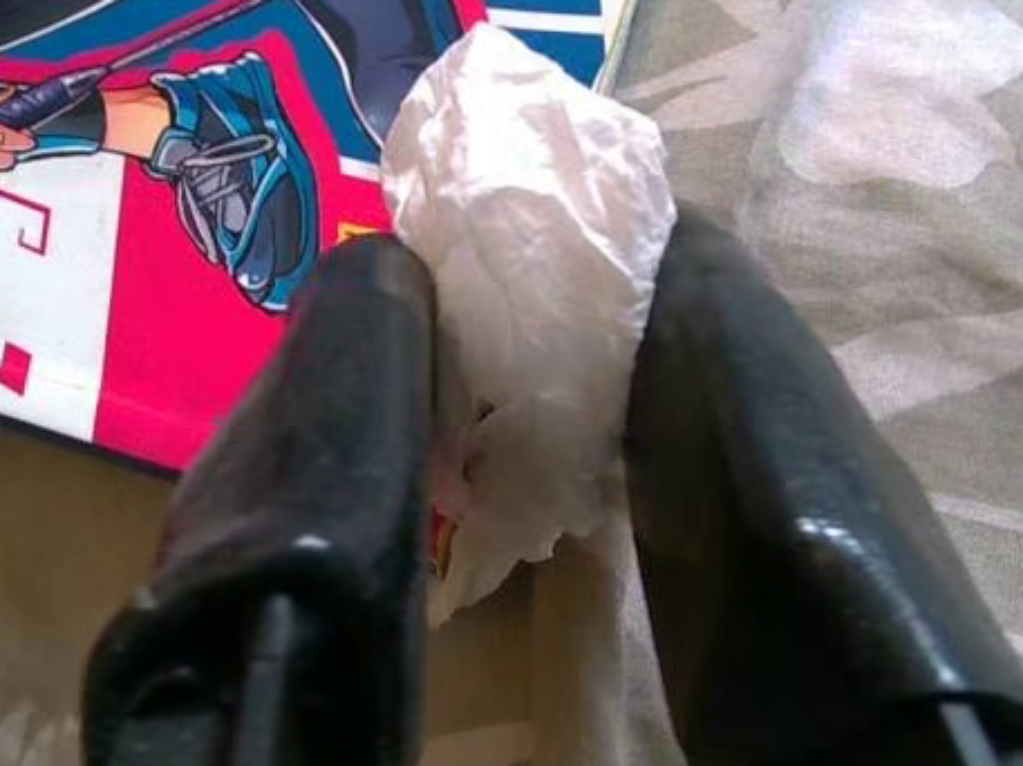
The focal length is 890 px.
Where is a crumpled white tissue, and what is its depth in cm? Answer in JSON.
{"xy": [533, 236], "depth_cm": 7.9}
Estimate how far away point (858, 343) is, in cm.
10.7
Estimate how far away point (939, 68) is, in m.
0.114
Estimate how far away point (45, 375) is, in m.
0.124
